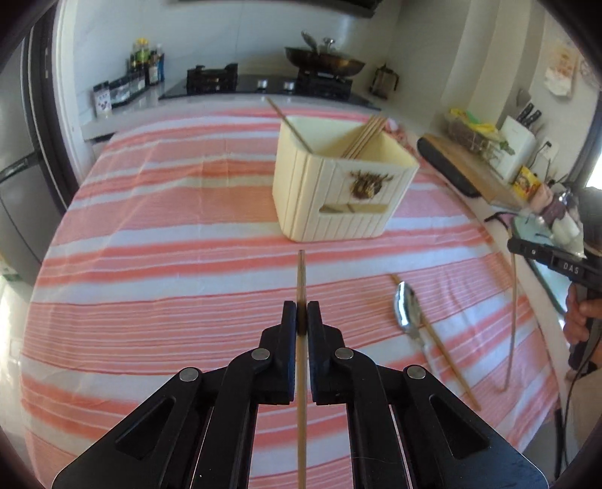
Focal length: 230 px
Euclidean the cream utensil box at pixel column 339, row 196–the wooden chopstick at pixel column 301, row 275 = 138 millimetres.
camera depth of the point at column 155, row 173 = 346 millimetres.
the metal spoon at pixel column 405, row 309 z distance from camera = 242 millimetres.
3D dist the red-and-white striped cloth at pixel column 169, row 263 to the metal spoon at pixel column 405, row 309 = 279 millimetres.
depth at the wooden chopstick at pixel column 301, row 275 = 144 millimetres.
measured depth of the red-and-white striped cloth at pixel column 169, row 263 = 244 millimetres.
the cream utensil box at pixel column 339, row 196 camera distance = 251 millimetres.
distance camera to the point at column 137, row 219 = 273 millimetres.
